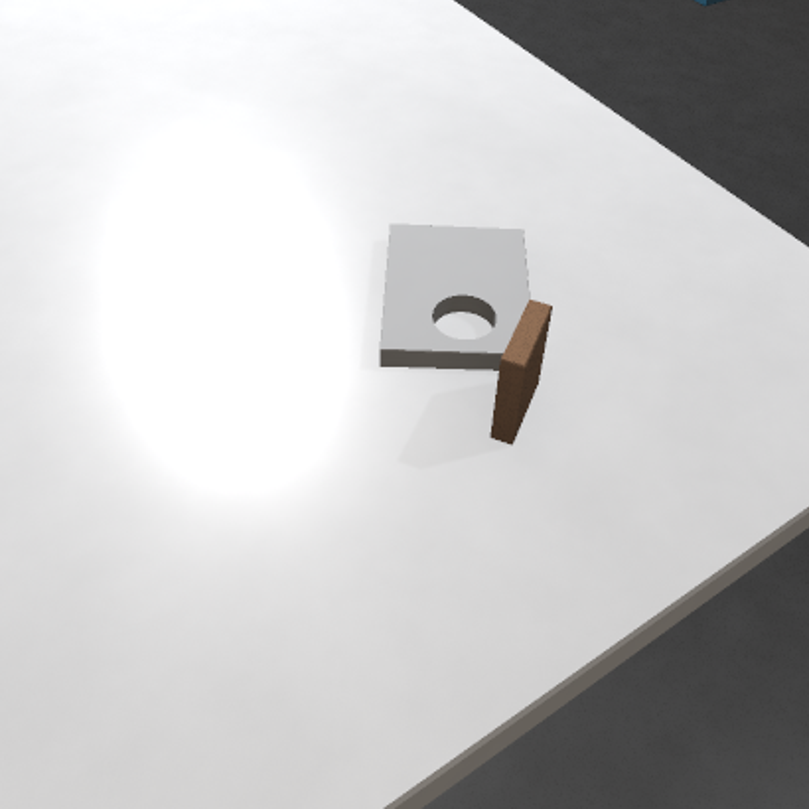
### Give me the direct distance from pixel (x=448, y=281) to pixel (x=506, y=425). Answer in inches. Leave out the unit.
4.7

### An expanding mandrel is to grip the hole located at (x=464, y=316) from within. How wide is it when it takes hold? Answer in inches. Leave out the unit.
1.5

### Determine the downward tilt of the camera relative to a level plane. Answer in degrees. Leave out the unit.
50

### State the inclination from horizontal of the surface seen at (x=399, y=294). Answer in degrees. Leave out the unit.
0

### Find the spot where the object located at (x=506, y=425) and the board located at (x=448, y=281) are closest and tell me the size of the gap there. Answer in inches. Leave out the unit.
0.2

